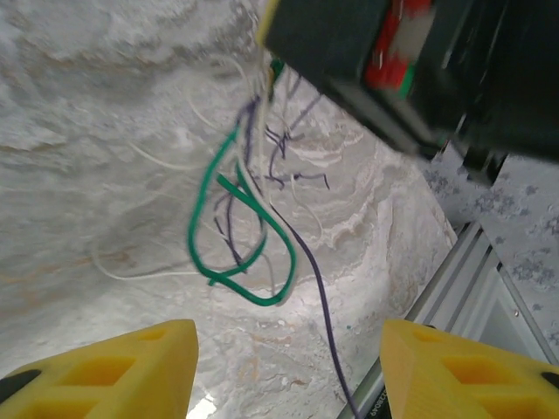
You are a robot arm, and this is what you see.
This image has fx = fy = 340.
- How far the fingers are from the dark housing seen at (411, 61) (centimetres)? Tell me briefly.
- Close to 7.3 centimetres.
